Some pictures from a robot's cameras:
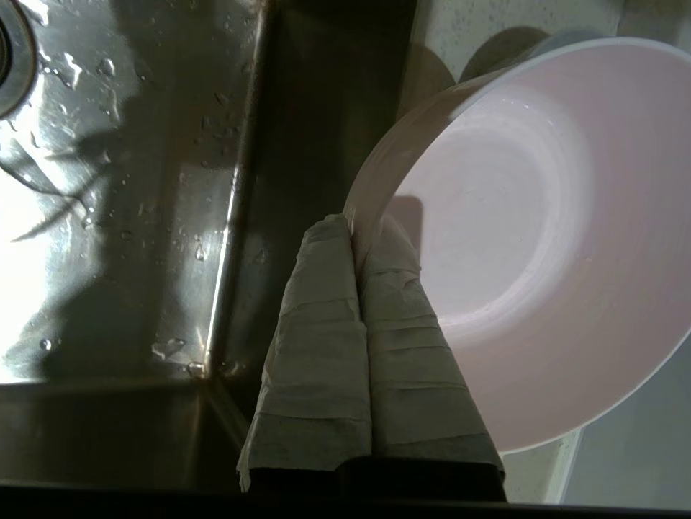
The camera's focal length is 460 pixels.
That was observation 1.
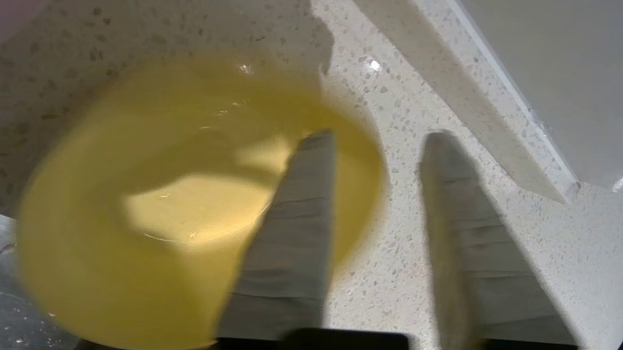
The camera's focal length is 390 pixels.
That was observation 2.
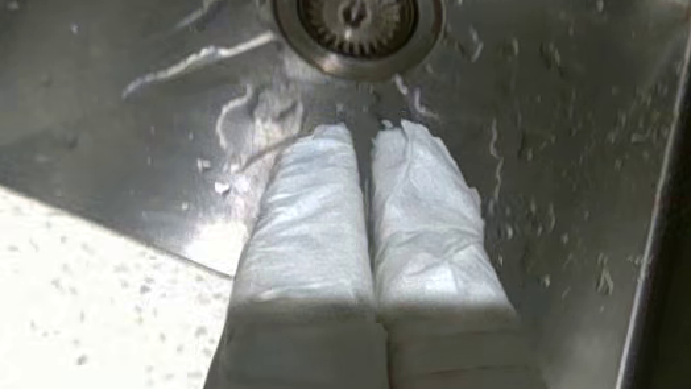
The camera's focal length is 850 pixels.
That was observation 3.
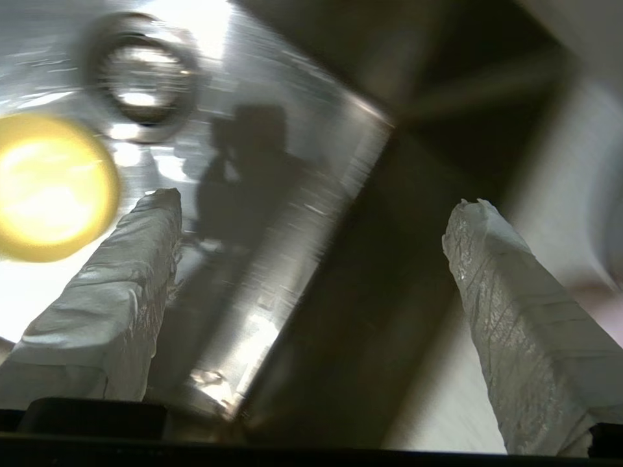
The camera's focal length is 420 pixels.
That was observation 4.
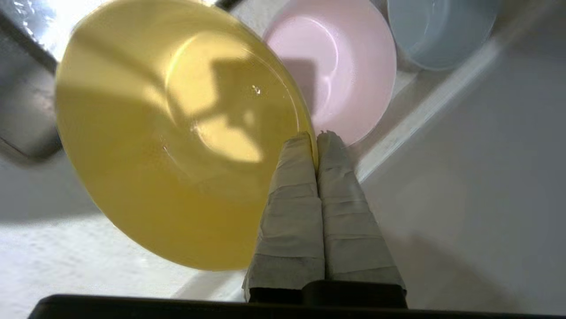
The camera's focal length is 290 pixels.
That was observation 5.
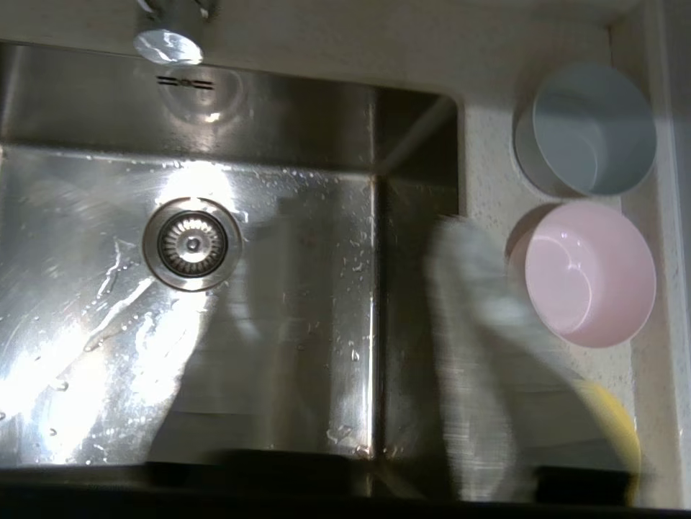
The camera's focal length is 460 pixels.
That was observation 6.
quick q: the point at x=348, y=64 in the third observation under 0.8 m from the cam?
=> Yes
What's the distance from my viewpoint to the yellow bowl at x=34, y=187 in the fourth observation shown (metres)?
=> Approximately 0.356 m
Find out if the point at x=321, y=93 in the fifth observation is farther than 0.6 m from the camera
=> No
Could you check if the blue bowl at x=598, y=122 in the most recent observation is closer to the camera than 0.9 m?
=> Yes
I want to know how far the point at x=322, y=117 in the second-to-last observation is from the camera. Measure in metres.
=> Approximately 0.289 m
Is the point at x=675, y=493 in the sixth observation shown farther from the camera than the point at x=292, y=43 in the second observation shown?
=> Yes
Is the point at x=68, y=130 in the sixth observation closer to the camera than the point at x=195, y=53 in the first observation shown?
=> No
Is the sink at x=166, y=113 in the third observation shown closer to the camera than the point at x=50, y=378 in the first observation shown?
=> No
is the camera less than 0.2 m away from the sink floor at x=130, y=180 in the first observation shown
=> No
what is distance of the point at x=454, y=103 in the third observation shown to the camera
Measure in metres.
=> Approximately 0.580 m
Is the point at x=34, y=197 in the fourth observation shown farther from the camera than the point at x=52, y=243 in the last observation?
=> No
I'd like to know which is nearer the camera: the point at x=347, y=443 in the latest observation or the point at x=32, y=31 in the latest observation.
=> The point at x=32, y=31 in the latest observation
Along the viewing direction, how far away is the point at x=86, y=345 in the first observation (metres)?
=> Approximately 0.402 m
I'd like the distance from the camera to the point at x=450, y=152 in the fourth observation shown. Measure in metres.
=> Approximately 0.352 m
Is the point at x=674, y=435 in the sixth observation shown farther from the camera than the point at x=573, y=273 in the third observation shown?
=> No
